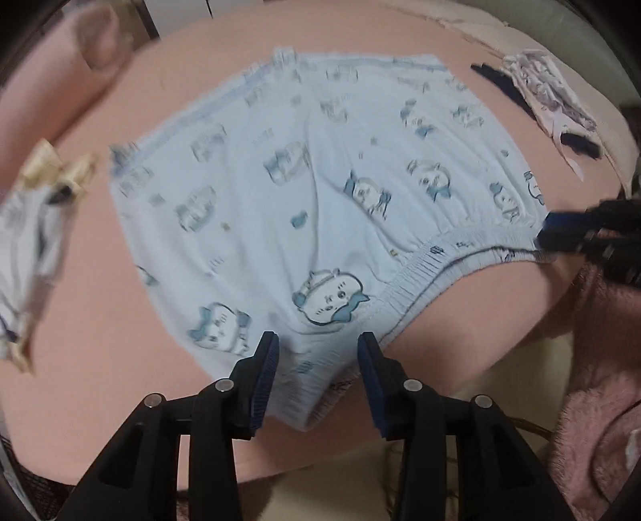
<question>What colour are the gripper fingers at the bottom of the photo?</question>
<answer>Black</answer>
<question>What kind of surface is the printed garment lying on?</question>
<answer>A rounded, peach-pink padded surface</answer>
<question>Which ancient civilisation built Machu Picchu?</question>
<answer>The Inca</answer>
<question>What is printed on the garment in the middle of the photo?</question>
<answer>It has a scattered print of small cartoon characters with blue details.</answer>
<question>what depth is the light-blue shorts located at (x=321, y=180) at
(Unit: mm) Use a full sentence.</question>
<answer>The depth of the light-blue shorts located at (x=321, y=180) is 144 mm.</answer>
<question>is the camera less than 50 mm away from the point at (x=451, y=352)</question>
<answer>nope</answer>
